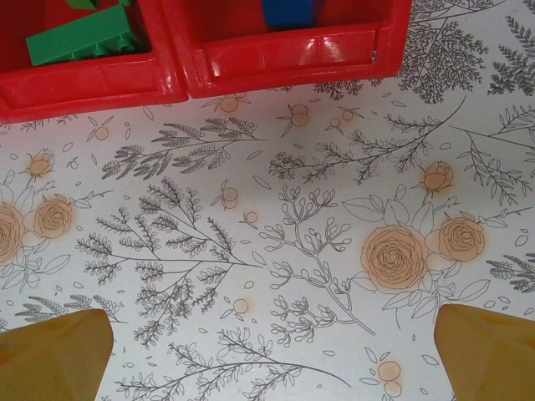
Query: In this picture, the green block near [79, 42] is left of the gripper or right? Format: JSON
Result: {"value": "left"}
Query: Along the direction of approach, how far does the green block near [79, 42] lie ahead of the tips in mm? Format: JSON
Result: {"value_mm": 146}
